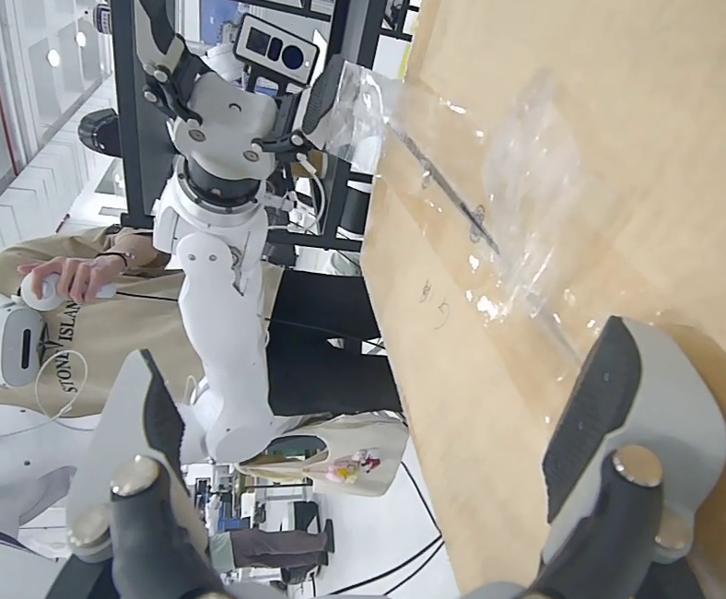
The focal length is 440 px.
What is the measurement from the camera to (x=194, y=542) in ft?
0.247

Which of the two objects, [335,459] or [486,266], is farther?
[335,459]

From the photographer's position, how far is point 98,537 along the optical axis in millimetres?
77

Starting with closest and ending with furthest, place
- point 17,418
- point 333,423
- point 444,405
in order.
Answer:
point 444,405 → point 17,418 → point 333,423

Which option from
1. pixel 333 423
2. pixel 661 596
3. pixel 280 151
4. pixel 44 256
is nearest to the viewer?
pixel 661 596

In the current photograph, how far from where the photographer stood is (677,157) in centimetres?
10.3

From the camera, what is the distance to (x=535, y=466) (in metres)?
0.147

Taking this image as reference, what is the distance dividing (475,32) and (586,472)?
206mm

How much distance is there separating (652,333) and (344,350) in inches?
34.72

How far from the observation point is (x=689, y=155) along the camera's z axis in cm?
9.9

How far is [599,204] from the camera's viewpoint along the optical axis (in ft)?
0.420

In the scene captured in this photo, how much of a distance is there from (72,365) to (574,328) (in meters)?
0.937

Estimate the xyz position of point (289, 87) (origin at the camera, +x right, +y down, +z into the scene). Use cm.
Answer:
(-6.2, -17.8, 37.8)

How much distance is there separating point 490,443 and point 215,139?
27.9 centimetres

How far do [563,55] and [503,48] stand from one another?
0.044m

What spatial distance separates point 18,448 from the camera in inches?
18.49

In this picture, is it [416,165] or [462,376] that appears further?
[416,165]

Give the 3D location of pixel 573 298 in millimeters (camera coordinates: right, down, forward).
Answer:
(67, 0, 136)

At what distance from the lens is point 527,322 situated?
6.25 inches

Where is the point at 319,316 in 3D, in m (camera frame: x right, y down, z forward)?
(-0.091, 0.042, 0.948)

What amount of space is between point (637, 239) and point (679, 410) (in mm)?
56

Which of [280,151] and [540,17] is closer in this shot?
[540,17]

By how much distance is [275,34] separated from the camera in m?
0.365
